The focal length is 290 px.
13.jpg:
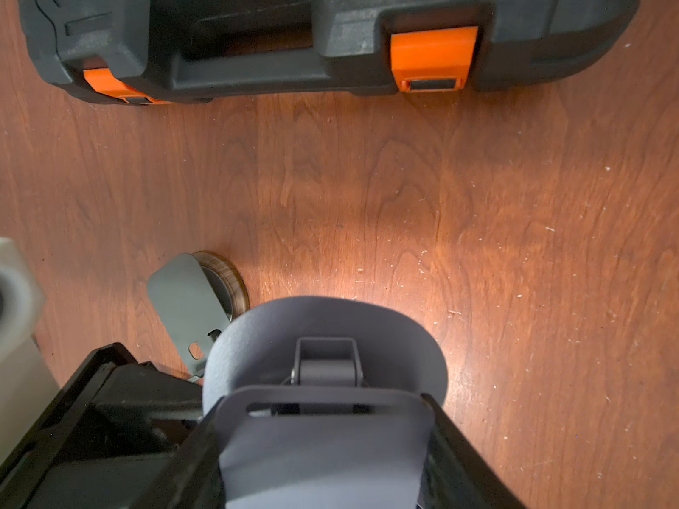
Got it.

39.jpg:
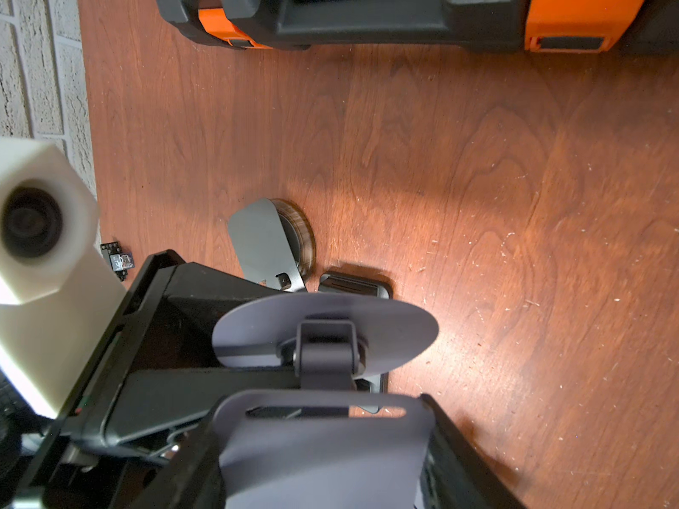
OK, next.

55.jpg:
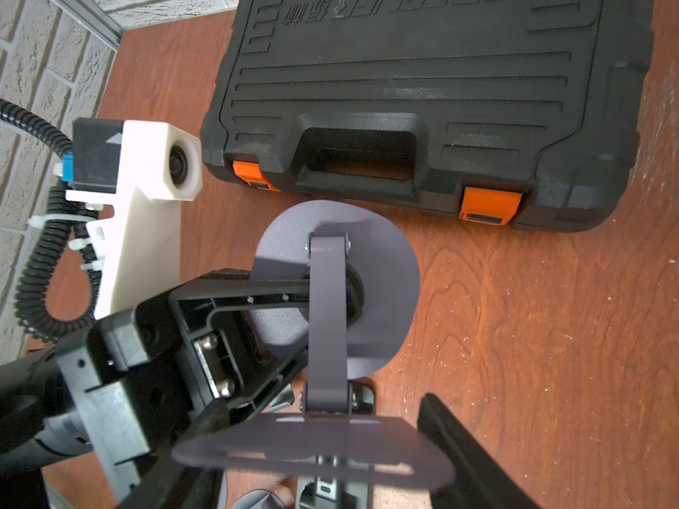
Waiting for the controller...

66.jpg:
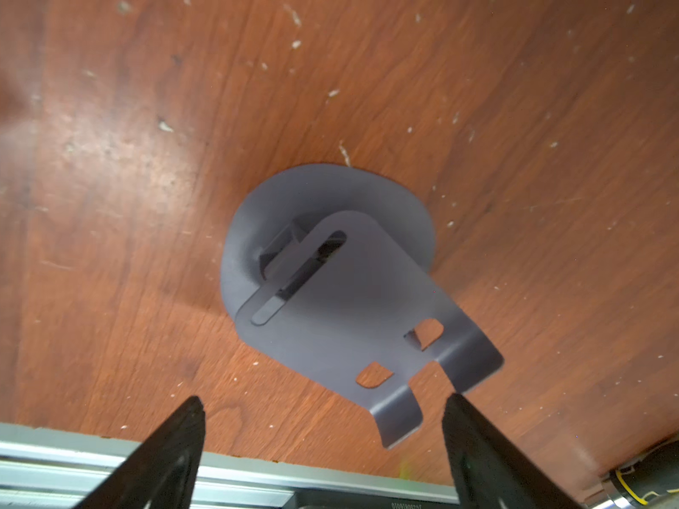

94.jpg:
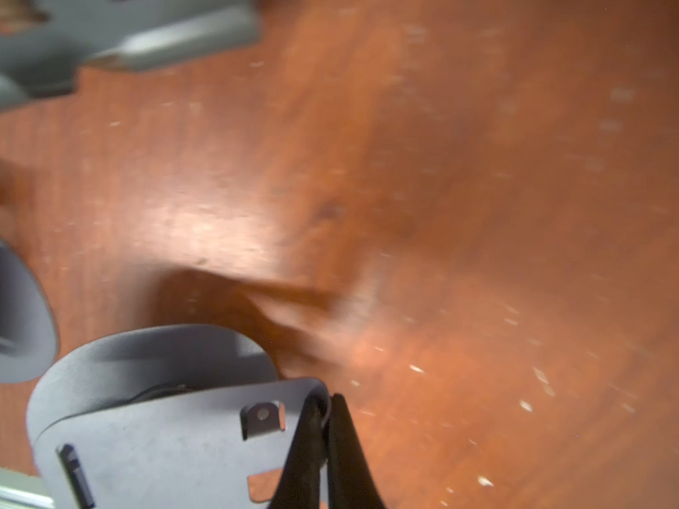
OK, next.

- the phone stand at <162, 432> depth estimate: 8.3 cm
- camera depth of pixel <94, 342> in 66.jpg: 11.1 cm
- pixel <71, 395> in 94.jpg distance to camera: 8.9 cm
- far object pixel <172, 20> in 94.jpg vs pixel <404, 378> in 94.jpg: pixel <404, 378> in 94.jpg
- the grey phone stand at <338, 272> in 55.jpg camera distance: 11.7 cm
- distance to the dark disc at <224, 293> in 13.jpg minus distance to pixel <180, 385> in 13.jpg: 12.5 cm
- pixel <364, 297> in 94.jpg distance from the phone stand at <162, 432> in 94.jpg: 7.8 cm
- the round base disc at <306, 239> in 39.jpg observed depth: 27.1 cm
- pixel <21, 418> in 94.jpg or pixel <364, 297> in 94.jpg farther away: pixel <21, 418> in 94.jpg
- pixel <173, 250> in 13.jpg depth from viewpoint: 28.0 cm
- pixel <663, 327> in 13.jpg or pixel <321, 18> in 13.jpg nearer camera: pixel <321, 18> in 13.jpg
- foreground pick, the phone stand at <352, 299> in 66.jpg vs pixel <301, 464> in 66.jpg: the phone stand at <352, 299> in 66.jpg
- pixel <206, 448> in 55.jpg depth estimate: 6.8 cm
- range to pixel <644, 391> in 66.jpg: 22.9 cm
